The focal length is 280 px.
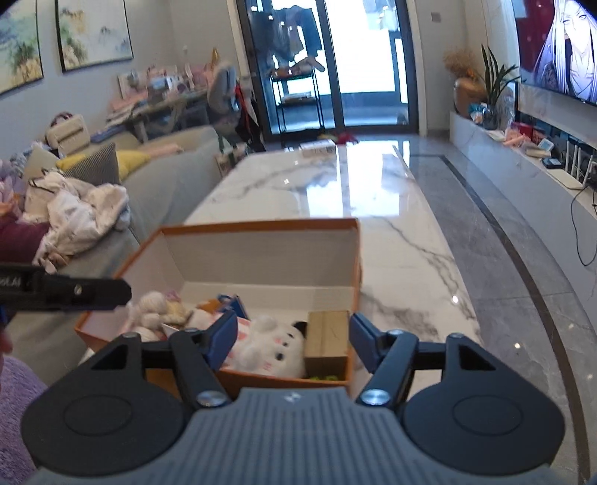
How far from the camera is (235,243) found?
0.387 metres

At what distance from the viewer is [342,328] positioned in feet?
0.872

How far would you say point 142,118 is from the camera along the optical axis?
1.725 metres

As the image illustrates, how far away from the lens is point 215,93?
1730 millimetres

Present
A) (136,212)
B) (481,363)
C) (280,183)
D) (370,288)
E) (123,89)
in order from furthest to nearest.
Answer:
(123,89) → (136,212) → (280,183) → (370,288) → (481,363)

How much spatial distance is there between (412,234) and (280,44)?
2828 mm

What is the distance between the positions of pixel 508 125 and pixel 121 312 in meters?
2.118

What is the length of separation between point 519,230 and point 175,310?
56.08 inches

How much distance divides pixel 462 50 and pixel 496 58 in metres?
0.593

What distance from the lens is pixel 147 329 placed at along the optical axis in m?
0.301

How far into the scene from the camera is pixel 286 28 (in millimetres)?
2195

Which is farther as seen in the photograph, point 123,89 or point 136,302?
point 123,89

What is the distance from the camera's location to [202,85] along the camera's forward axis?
7.356 feet

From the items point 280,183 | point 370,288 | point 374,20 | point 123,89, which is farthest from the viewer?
point 374,20

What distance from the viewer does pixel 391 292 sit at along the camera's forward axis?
0.375 meters

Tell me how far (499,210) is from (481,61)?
4.617 ft

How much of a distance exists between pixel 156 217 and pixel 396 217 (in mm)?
954

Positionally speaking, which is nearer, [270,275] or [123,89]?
[270,275]

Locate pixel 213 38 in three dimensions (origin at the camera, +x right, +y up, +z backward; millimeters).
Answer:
(-836, 2175, -2155)

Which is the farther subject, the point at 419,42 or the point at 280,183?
the point at 419,42

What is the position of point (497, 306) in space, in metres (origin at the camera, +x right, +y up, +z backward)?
(0.681, -0.184, -0.745)

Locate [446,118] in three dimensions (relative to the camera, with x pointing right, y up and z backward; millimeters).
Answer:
(1471, 1294, -2200)

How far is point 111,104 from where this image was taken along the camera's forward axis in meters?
1.594
